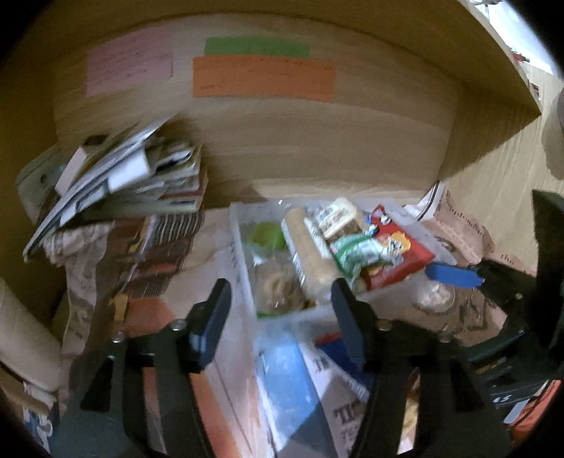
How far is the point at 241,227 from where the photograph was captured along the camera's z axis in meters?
0.240

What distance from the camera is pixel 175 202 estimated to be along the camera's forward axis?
8.56 inches

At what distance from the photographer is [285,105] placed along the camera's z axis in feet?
0.903

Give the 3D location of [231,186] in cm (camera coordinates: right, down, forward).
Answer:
(-8.2, -6.6, 33.7)

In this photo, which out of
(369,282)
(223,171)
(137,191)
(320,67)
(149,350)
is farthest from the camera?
(223,171)

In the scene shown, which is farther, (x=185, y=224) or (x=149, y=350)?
(x=185, y=224)

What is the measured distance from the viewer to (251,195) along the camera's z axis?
356 millimetres

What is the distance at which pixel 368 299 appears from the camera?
164mm

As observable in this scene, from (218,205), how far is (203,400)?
0.951 ft

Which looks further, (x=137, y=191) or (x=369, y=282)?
(x=369, y=282)

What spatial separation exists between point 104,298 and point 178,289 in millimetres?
111

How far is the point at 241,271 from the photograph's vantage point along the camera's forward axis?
0.175 metres

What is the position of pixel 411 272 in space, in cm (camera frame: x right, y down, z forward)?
(14.1, 4.8, 20.2)

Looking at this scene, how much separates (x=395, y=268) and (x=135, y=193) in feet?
0.943

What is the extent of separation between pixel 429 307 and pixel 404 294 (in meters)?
0.092

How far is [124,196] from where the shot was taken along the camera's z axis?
179 mm

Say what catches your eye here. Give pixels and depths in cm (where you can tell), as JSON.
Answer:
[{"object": "clear plastic bin", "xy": [243, 247]}, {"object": "long beige cracker roll", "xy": [310, 254], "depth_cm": 19.5}, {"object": "red chip bag", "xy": [398, 254], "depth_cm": 22.0}, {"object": "cardboard roll", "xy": [21, 338]}, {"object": "green packet", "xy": [353, 250], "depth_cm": 21.3}, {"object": "round cookie pack", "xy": [279, 285], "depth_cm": 19.9}]

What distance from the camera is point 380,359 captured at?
57 mm
